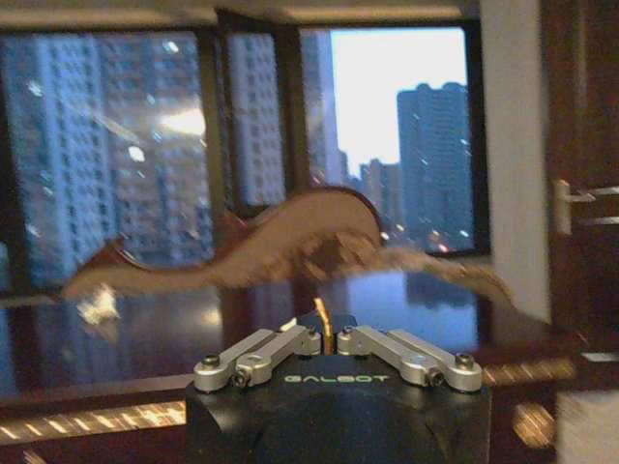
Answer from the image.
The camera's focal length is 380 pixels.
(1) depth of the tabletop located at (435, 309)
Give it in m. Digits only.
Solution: 0.53
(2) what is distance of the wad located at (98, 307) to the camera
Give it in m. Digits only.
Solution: 0.61
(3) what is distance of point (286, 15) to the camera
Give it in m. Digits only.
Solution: 2.52
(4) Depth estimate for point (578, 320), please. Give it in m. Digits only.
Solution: 1.71
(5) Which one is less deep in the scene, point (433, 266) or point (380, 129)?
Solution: point (433, 266)
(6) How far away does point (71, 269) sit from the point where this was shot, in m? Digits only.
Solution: 2.55
